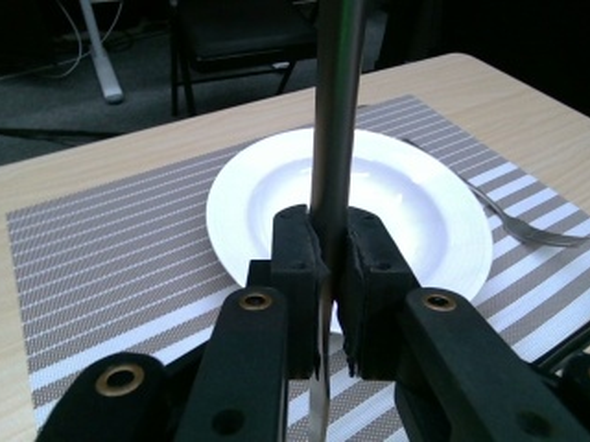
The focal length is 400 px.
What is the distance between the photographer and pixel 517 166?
41.2 centimetres

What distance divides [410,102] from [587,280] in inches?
10.79

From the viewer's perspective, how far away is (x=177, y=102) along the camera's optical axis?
4.747 ft

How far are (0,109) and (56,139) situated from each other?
316 mm

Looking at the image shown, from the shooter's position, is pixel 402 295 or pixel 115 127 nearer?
pixel 402 295

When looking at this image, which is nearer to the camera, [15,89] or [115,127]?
[115,127]

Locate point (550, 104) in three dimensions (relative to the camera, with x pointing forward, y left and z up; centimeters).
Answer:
(51.0, -32.6, 15.0)

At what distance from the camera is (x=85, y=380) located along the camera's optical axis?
56 millimetres

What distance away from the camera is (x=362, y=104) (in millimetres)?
477

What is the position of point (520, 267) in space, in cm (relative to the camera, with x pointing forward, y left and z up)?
(31.9, -18.0, -3.7)

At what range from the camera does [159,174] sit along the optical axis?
0.36 meters

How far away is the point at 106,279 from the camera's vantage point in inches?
11.16

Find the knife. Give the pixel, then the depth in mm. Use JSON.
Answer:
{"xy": [334, 111], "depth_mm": 79}

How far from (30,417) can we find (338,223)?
0.23 m

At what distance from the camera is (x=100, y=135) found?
1389mm

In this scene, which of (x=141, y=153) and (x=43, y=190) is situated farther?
(x=141, y=153)

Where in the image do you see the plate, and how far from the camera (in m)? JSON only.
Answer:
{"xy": [415, 212], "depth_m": 0.333}

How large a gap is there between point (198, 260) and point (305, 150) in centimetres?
13.5

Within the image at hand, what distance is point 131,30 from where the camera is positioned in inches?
79.29
